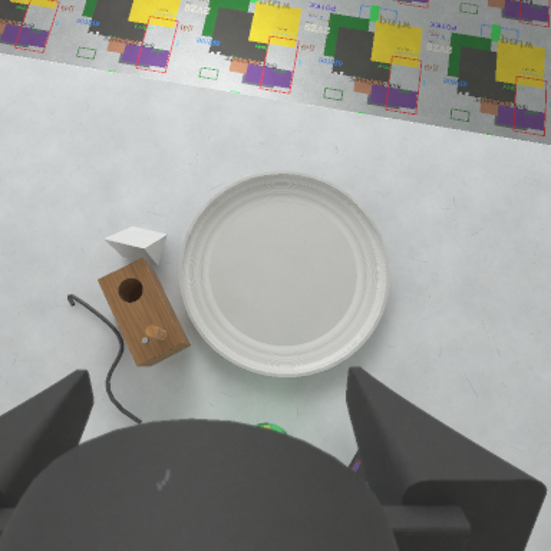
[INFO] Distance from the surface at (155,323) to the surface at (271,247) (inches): 7 in
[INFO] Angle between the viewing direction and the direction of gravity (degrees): 13 degrees
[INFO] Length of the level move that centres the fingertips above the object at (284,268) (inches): 5 in
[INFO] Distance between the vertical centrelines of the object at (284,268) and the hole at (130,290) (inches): 7 in
